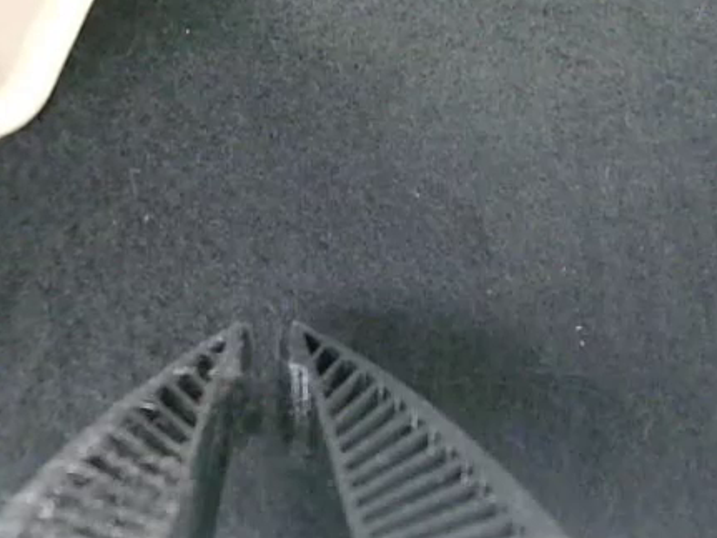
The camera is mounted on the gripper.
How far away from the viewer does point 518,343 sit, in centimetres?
14.3 cm

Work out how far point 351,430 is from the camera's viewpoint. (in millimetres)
104 mm

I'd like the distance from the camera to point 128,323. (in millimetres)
135 mm

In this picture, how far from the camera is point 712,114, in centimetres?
15.8 cm

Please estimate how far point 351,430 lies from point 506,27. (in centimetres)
9.5 cm

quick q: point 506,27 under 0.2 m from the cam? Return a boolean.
True

